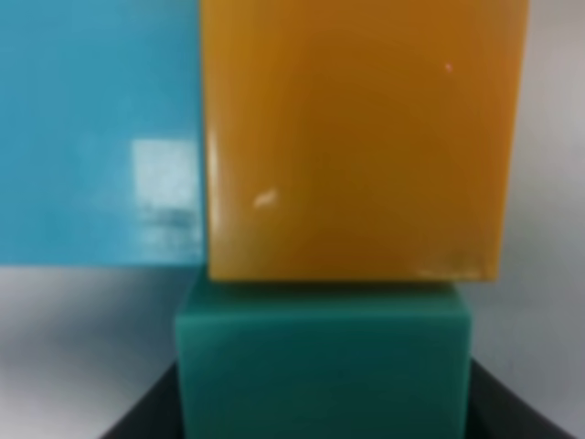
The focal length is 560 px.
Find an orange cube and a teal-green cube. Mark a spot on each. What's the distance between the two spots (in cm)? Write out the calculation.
Orange cube: pixel (361, 137), depth ≈ 7.0 cm
Teal-green cube: pixel (324, 367), depth ≈ 7.6 cm
Gap in the image plane ≈ 3.1 cm
Depth gap = 7.6 - 7.0 = 0.6 cm
Straight-line distance = √(gap in the image plane² + depth gap²) = √(3.1² + 0.6²) = 3.2 cm
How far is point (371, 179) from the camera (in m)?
0.072
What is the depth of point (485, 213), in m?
0.074
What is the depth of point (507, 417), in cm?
8.7
